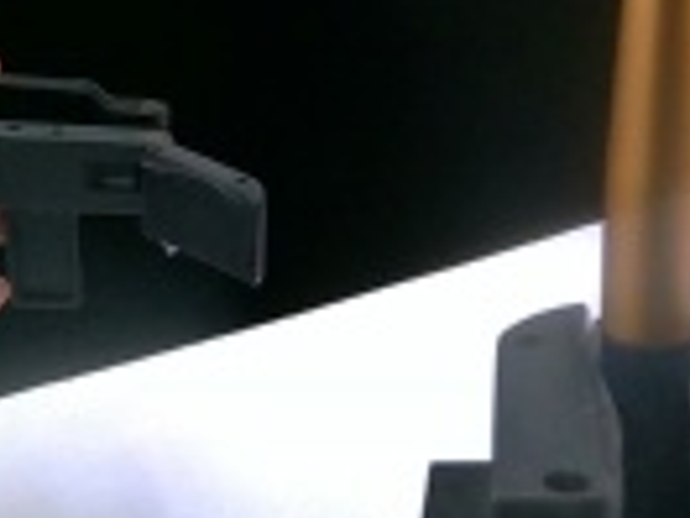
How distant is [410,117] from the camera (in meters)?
1.298

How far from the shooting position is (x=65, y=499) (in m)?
0.438

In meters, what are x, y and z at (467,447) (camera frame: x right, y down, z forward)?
(0.046, 0.069, 0.411)

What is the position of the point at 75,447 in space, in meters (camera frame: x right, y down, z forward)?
(-0.104, 0.076, 0.471)

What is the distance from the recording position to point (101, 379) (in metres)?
0.521

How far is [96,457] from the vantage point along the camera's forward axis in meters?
0.459

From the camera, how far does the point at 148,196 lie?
300 millimetres

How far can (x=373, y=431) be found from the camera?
0.433m

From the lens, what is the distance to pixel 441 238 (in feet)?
4.445

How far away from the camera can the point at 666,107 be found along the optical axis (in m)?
0.083

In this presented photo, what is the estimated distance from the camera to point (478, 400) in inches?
17.31

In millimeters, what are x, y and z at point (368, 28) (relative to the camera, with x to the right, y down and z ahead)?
(32, -247, 1257)

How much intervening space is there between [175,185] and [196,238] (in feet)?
0.045
